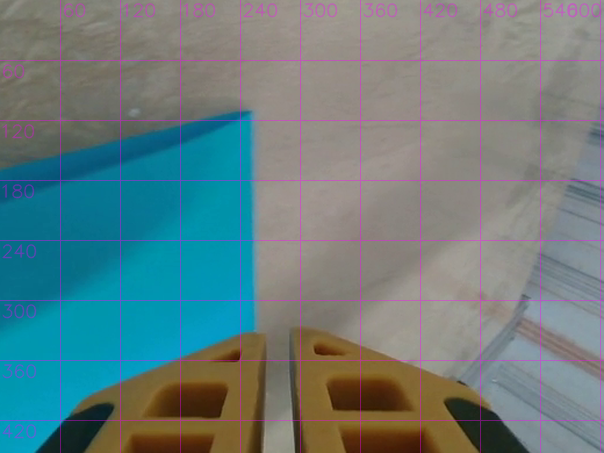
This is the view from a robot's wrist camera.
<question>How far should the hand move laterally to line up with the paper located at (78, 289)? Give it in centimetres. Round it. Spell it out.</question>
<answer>Five centimetres left</answer>
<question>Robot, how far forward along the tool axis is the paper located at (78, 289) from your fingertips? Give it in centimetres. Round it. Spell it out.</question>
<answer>Two centimetres</answer>
